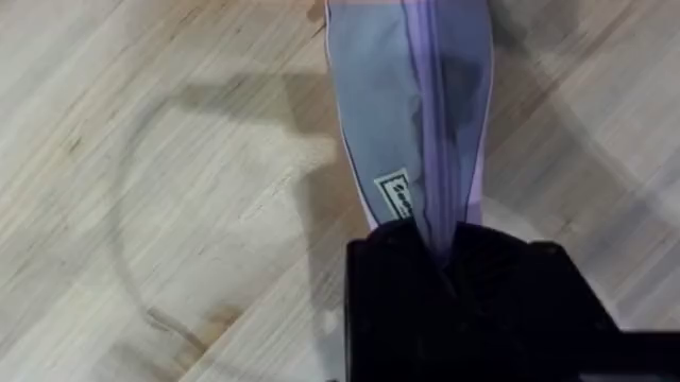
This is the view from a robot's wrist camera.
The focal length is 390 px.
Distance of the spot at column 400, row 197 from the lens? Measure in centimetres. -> 18.3 cm
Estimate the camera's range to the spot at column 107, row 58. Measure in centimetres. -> 23.1 cm
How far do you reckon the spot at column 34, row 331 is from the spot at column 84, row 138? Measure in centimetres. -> 12.8 cm
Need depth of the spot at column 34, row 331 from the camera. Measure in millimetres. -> 245 mm
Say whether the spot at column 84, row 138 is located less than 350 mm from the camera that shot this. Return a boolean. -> true
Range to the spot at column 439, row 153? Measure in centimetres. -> 16.3 cm
